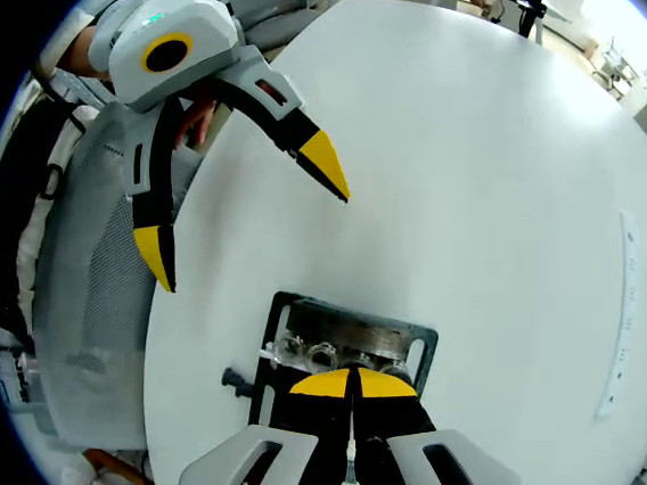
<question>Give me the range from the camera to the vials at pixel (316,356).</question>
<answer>142 mm</answer>
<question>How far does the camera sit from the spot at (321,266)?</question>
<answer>205 mm</answer>
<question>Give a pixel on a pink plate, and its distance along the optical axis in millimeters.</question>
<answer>not in frame</answer>
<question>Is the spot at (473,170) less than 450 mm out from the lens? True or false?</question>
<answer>true</answer>
